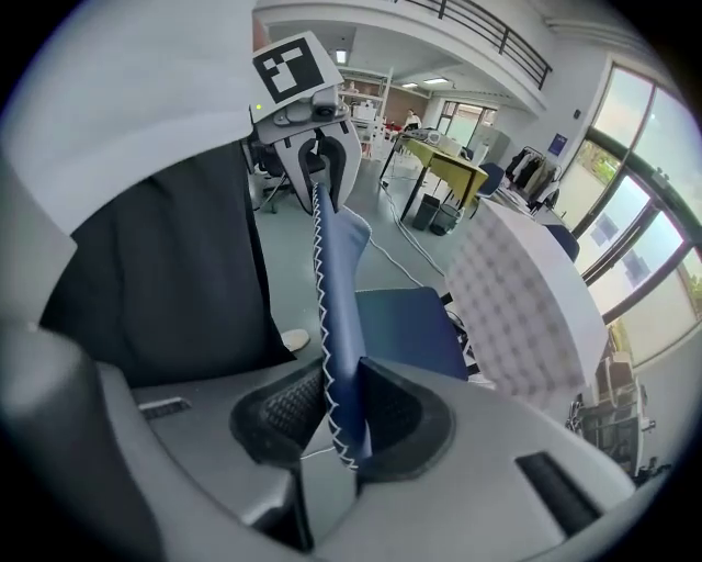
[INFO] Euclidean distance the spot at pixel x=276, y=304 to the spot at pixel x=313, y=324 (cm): 25.6
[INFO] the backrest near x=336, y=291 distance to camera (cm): 12.0
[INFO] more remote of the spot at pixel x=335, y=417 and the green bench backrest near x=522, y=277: Green bench backrest not visible
